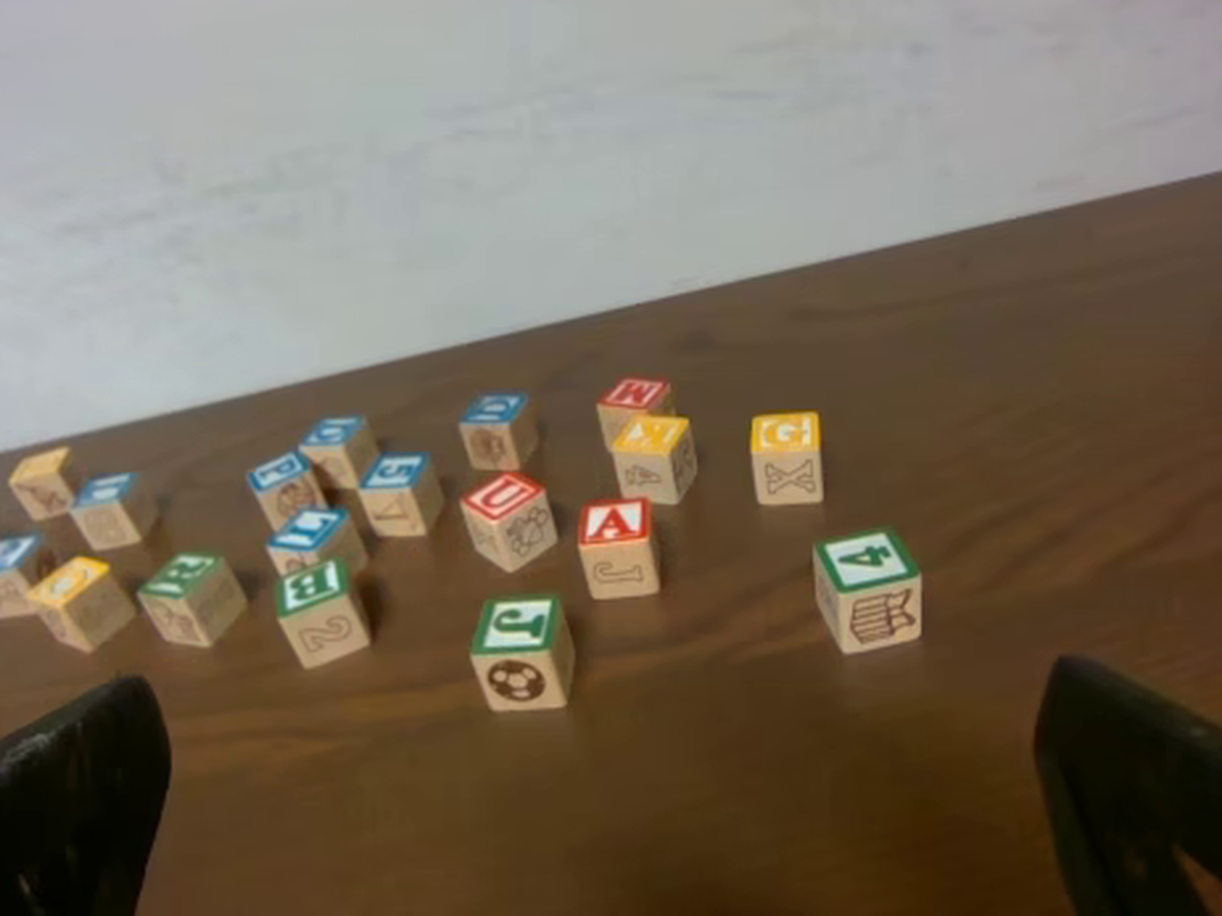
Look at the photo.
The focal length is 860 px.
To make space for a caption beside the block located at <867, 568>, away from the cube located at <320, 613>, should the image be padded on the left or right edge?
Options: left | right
right
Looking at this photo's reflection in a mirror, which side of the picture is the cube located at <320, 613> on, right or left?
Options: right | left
right
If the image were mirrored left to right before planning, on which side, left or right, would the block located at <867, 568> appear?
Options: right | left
left
